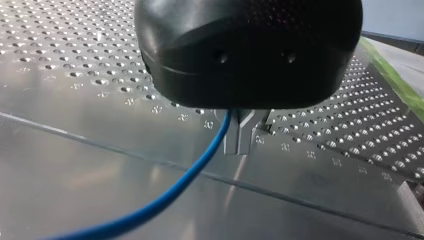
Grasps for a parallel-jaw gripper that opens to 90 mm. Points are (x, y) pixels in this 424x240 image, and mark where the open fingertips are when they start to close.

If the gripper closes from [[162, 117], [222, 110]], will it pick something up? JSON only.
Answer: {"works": false, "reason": "misses"}

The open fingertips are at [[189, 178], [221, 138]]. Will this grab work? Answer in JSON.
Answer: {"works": true}

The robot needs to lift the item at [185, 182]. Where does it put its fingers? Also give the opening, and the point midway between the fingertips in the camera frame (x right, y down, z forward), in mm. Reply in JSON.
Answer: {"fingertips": [[152, 214], [224, 137]], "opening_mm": 84, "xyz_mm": [-11, 23, 175]}

